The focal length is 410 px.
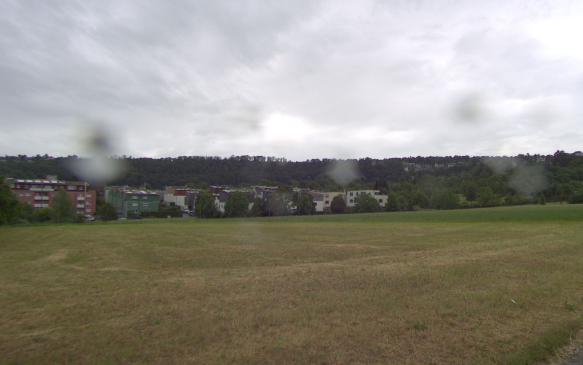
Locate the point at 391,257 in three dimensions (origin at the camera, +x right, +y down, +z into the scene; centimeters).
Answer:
(259, 188, 1042)

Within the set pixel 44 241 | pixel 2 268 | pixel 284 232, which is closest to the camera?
pixel 2 268

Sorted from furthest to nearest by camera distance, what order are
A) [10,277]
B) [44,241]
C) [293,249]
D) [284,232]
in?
[284,232] > [44,241] > [293,249] > [10,277]

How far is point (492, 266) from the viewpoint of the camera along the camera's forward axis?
9.08 metres

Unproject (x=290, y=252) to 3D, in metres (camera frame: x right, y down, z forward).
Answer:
(-0.02, 2.10, 12.67)

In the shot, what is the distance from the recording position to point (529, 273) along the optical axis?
8.16m

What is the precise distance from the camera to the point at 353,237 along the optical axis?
19031 millimetres

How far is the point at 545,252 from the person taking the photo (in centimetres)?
1168

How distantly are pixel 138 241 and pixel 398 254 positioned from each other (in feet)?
37.6

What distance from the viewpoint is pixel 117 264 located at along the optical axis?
1062cm

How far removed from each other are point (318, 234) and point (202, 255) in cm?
992

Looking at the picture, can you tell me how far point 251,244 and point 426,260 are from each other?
741cm

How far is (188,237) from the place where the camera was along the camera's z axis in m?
20.2

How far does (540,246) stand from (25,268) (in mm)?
15024

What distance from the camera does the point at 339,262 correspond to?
9751mm

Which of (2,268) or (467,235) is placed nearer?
(2,268)

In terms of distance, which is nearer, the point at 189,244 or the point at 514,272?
the point at 514,272

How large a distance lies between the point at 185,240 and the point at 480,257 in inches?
487

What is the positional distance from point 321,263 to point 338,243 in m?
5.71

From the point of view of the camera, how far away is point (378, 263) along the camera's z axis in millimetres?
9427

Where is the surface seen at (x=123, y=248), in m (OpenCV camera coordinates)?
(-6.01, 2.26, 14.68)

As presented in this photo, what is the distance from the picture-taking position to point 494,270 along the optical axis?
851cm

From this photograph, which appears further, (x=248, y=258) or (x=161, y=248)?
(x=161, y=248)
